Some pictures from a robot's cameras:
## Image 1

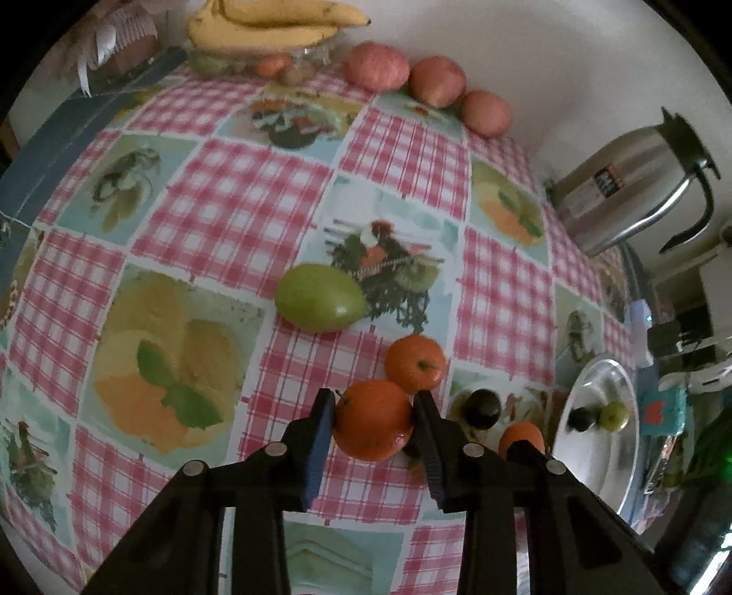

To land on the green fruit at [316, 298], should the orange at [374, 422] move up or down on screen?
up
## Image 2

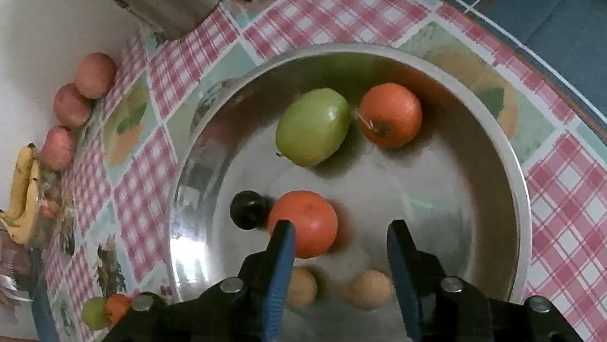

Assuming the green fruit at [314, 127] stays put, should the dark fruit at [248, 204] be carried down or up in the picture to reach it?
up
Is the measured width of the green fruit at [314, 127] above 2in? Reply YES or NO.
NO
